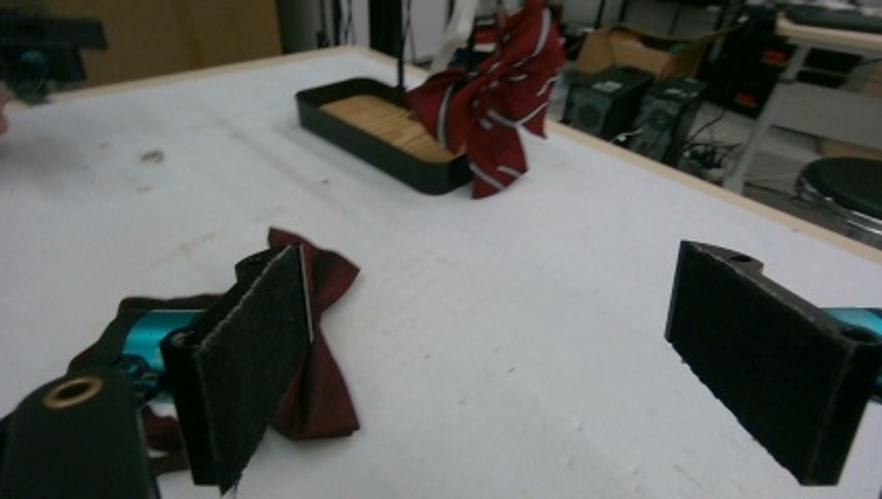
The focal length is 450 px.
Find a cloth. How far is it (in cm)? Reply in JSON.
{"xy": [469, 107], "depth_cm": 33.3}
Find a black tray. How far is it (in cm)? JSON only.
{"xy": [433, 177], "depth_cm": 35.5}
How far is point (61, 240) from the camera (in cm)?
29.5
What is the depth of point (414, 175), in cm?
36.2
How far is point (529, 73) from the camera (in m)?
0.344
